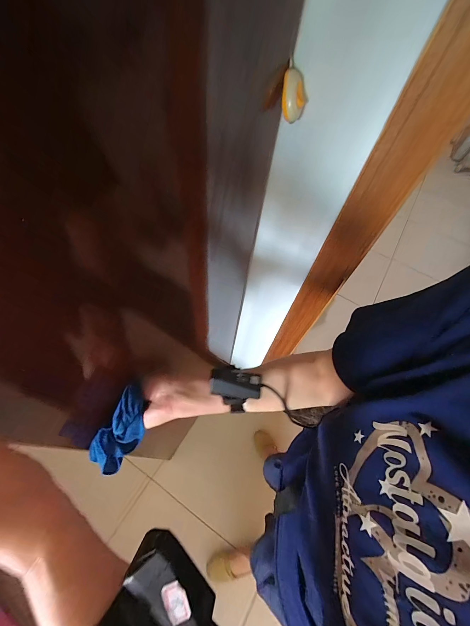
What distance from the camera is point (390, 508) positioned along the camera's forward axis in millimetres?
189

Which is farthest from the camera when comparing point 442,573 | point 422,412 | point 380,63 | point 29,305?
point 29,305

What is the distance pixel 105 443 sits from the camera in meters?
0.364

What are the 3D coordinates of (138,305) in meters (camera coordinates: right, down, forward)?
(-0.463, -0.038, 1.212)

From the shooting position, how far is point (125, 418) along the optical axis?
0.352 metres

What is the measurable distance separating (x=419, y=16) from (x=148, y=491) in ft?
4.913

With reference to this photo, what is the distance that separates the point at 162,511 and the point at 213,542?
24.6 centimetres

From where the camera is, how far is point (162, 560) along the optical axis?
6.63 inches

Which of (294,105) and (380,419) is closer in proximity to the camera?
(380,419)

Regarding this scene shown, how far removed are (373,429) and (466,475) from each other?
76mm

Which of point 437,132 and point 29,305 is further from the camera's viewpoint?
point 29,305

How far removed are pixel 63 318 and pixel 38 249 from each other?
0.988ft

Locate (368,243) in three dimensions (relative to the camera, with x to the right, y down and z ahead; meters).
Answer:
(0.247, -0.129, 0.468)

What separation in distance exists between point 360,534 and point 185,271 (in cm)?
107.7

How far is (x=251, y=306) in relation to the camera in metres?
0.768

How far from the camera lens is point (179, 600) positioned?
0.165 meters

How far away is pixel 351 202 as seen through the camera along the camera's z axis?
15.95 inches

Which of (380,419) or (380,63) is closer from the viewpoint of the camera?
(380,419)

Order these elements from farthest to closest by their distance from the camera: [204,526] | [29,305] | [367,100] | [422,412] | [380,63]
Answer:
[204,526]
[29,305]
[367,100]
[380,63]
[422,412]

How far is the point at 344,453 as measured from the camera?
0.253 meters

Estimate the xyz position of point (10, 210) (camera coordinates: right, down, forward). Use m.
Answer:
(-0.671, -0.306, 0.756)

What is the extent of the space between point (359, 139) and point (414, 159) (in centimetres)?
18.8

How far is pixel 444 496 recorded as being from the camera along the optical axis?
16.3cm
